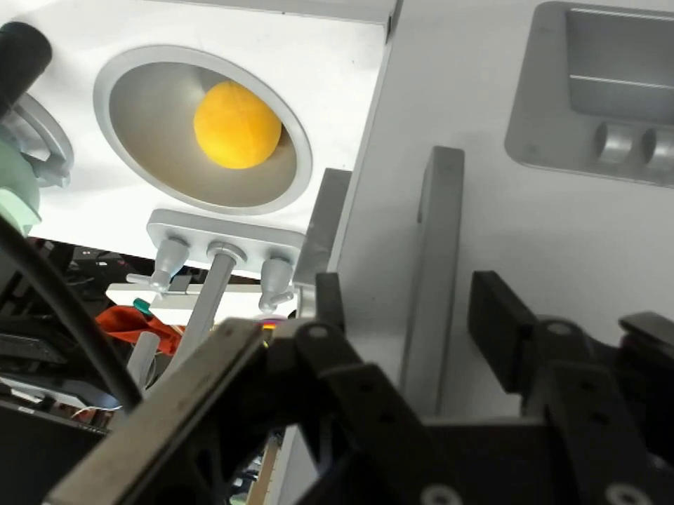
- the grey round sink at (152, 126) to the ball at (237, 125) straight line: 75 millimetres
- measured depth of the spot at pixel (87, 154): 418 millimetres
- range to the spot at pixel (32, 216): 366 millimetres
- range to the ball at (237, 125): 369 millimetres
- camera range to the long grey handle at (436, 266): 174 millimetres
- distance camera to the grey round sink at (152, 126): 393 millimetres
